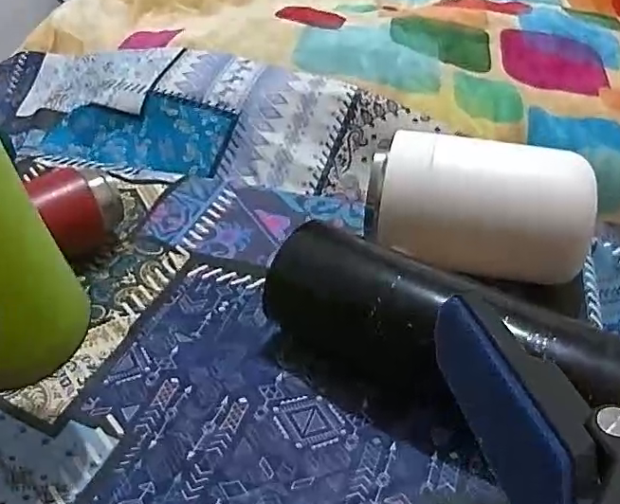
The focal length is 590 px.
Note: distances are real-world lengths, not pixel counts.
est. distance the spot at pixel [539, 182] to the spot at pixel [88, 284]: 28.3 cm.
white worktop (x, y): No white worktop in view.
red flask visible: Yes.
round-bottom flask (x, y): Round-bottom flask not visible.
